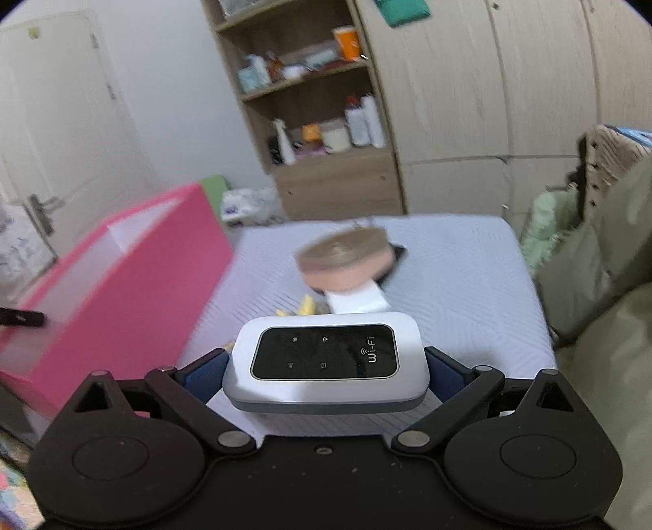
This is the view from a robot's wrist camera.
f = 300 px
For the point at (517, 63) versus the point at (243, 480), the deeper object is the point at (517, 63).
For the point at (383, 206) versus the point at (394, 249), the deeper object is the point at (383, 206).
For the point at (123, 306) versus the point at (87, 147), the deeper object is the point at (87, 147).
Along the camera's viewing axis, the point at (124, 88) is 1166 millimeters out.
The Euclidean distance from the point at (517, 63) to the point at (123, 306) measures 1063 millimeters.
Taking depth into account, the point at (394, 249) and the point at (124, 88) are 1817 millimeters apart.
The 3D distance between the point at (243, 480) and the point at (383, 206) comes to 1087 millimeters.
